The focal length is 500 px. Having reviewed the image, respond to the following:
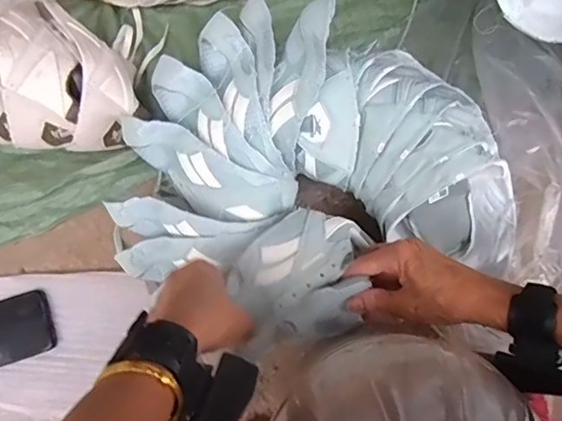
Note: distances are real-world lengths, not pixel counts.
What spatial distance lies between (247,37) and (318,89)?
105 mm

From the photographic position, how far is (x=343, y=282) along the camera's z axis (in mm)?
461

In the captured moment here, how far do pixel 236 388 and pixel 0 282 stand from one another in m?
0.445

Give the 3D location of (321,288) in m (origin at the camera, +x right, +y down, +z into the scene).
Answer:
(0.039, 0.072, 0.462)

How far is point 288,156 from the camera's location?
52.6 centimetres

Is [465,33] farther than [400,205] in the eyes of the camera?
Yes

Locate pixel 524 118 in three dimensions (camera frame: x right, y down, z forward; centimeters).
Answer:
(30.8, -11.6, 60.0)

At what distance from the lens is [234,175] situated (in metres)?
0.511

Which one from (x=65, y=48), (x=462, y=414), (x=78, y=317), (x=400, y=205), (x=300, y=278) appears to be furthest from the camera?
(x=78, y=317)

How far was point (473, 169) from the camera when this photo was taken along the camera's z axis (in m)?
0.518

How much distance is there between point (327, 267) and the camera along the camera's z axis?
471 millimetres

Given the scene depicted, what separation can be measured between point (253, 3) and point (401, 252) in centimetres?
30.6

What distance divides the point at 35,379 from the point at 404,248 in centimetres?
47.5

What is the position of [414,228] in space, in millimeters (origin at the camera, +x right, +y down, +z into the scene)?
(155, 21, 563)

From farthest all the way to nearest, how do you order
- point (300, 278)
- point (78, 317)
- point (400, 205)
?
point (78, 317)
point (400, 205)
point (300, 278)

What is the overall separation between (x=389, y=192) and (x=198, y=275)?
8.63 inches

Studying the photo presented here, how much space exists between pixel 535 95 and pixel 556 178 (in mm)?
115

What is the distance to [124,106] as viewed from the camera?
1.943ft

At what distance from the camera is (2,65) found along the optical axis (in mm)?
544

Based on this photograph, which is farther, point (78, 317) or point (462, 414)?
point (78, 317)

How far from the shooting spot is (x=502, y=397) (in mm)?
326

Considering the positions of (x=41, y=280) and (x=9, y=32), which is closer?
(x=9, y=32)

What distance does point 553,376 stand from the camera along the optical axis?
0.375 meters
